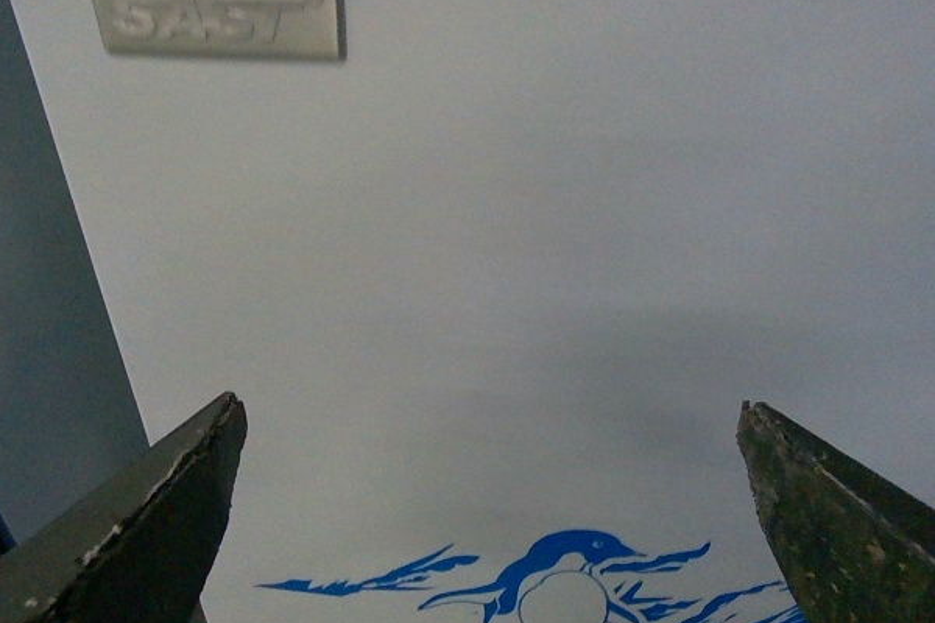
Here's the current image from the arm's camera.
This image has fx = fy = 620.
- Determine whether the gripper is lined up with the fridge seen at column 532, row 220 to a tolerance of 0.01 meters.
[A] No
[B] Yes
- [A]
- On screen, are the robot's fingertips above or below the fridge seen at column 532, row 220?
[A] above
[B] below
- [B]
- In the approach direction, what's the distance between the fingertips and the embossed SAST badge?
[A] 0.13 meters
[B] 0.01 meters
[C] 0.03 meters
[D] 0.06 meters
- [A]
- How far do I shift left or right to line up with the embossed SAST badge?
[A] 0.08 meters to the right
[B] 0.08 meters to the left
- [B]
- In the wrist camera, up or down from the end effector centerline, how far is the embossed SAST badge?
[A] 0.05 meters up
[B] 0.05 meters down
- [A]
